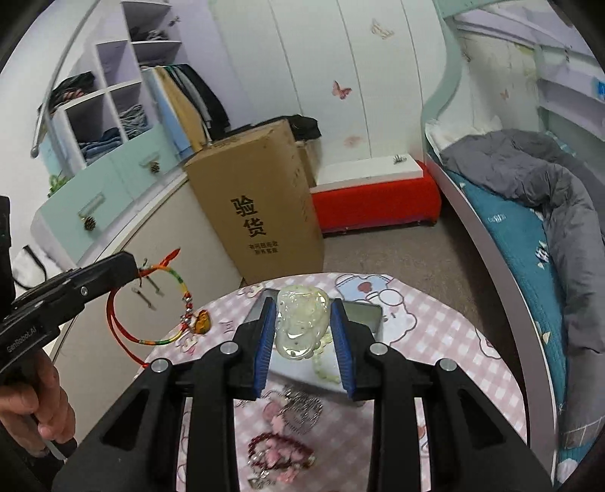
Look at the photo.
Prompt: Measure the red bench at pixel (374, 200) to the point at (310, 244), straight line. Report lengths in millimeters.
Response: approx. 484 mm

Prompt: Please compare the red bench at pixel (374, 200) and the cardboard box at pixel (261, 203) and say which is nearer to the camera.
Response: the cardboard box

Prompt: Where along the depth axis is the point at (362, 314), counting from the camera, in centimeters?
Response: approx. 21.6 cm

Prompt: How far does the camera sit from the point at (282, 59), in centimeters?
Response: approx. 108.9 cm

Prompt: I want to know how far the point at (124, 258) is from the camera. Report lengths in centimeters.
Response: approx. 11.3 cm

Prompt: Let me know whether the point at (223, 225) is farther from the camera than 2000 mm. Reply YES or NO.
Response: NO

